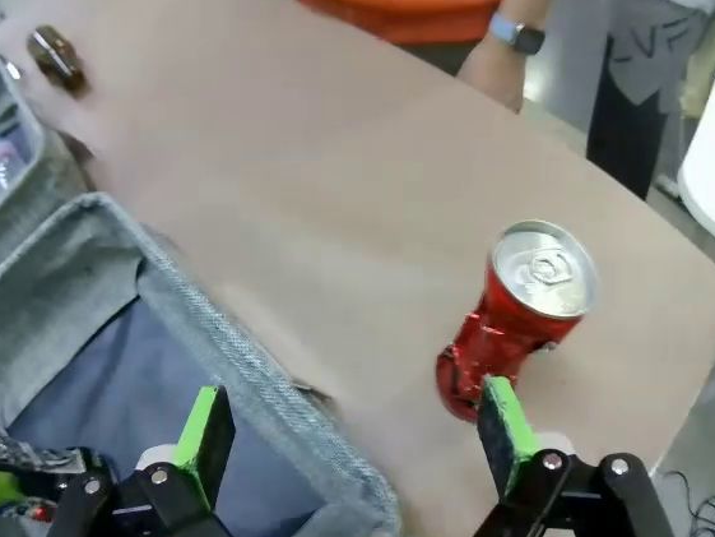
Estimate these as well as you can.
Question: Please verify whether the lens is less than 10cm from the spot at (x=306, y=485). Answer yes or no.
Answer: No

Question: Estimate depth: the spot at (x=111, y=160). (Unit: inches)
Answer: About 15.7in

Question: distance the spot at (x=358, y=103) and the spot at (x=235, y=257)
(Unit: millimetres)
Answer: About 184mm

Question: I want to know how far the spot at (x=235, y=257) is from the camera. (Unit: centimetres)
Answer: About 33.6cm

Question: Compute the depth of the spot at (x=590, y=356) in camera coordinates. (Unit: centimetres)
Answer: About 28.3cm

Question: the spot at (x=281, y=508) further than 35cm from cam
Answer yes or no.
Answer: No

